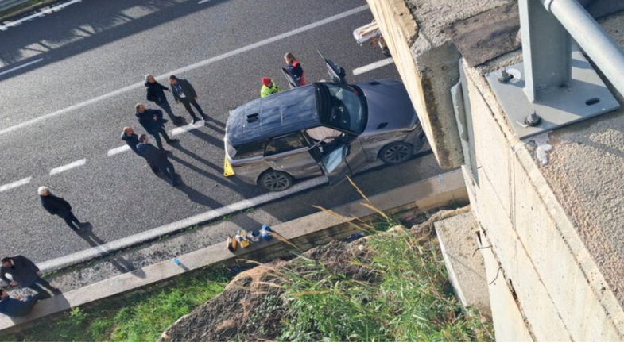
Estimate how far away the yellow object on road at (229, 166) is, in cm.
928.1
